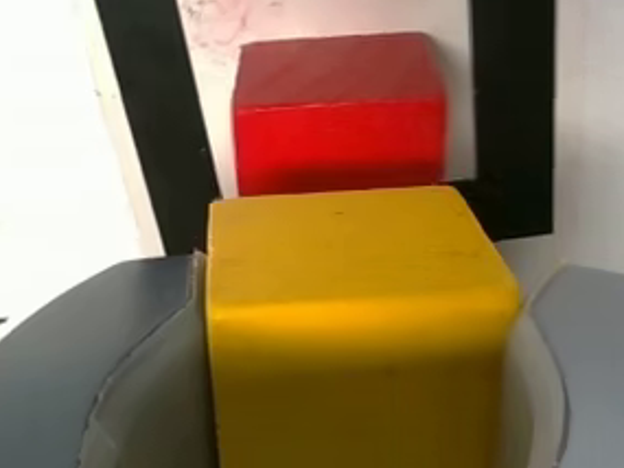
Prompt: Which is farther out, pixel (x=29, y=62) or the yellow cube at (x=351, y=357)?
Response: pixel (x=29, y=62)

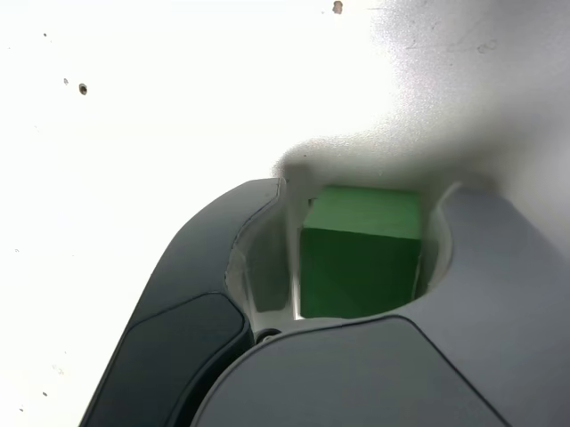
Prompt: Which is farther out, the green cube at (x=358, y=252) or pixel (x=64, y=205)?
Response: pixel (x=64, y=205)

